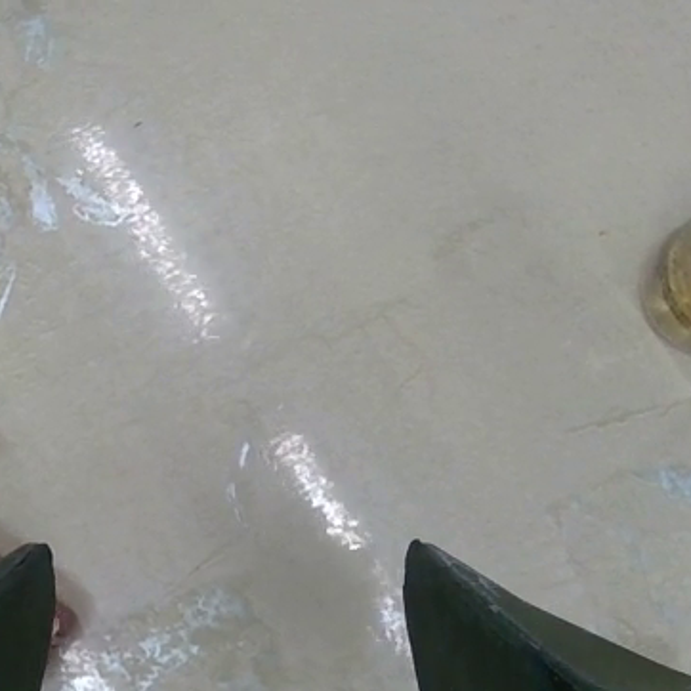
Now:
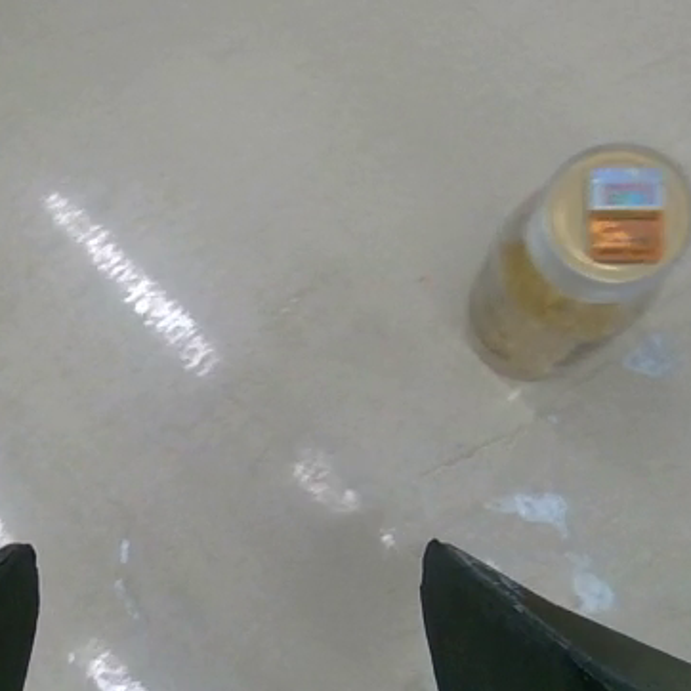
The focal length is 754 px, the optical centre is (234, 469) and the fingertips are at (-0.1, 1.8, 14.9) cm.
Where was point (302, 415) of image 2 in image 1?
[455, 348]
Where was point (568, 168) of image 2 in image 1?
out of view
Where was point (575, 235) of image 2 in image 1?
out of view
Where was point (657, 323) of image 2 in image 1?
out of view
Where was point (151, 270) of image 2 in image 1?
[321, 168]
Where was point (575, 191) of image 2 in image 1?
out of view
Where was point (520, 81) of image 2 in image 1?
out of view
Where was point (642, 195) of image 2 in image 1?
out of view
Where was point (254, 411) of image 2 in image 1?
[406, 335]
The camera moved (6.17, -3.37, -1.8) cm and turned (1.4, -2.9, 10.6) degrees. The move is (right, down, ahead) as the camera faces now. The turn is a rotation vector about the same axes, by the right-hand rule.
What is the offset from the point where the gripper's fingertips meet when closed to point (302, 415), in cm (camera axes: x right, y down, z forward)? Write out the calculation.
Same point in image 1: (455, 348)
Lens distortion: small
Corrected for the turn = (455, 348) rotated by (-1.4, 2.9, -10.6) degrees = (471, 323)
Shift in x = 471 - 302 = 169 px
Pixels from centre = 471 - 234 = 237 px
Depth = (focal length · move right - pixels from centre · move ahead) / shift = (754 · 6.17 - 237 · (-1.8)) / 169 = (4652.18 - (-426.6)) / 169 = 5078.78 / 169 = 30.1 cm
Right of the camera = (x - centre x) · depth / focal length = (302 - 234) · 30.1 / 754 = 2.7 cm
Down from the camera = (y - centre y) · depth / focal length = (415 - 469) · 30.1 / 754 = -2.2 cm
From the fingertips = (right, down, depth) - fingertips = (2.7, -2.2, 30.1) - (-0.1, 1.8, 14.9) = (2.8, -4.0, 15.2) cm
If I closed now, would that point be between the fingertips? no
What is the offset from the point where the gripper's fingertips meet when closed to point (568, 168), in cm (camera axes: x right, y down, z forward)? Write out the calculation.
Same point in image 1: out of view, so can't triangulate
Depth by eye ≈ 20.3 cm
Right of the camera = (x - centre x) · depth / focal length = (568 - 234) · 20.3 / 754 = 9.0 cm
Down from the camera = (y - centre y) · depth / focal length = (168 - 469) · 20.3 / 754 = -8.1 cm
From the fingertips = (right, down, depth) - fingertips = (9.0, -8.1, 20.3) - (-0.1, 1.8, 14.9) = (9.1, -9.9, 5.4) cm
If I closed now, would that point be between the fingertips? no
